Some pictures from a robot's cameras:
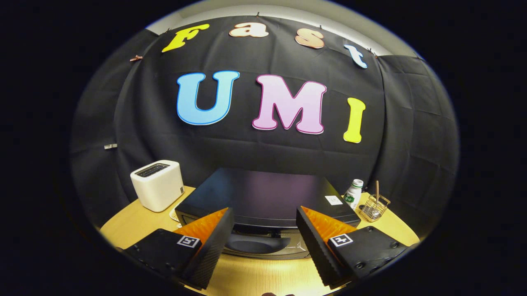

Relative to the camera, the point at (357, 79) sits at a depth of 60.2 centimeters.
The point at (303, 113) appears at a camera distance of 61.5 centimeters.
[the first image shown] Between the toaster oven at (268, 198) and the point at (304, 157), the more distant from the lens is the point at (304, 157).
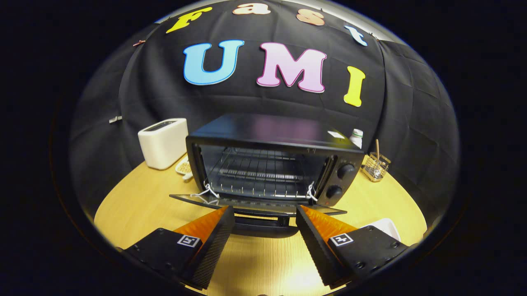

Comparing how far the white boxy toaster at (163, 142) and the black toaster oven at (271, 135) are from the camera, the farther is the white boxy toaster.
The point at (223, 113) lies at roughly 62.5 centimeters from the camera.
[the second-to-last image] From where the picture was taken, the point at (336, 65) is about 56.9 centimeters away.
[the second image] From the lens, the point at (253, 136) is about 20.9 centimeters away.
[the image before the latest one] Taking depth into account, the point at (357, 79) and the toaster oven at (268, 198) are 95.1 centimeters apart.
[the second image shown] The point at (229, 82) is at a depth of 54.7 centimeters.
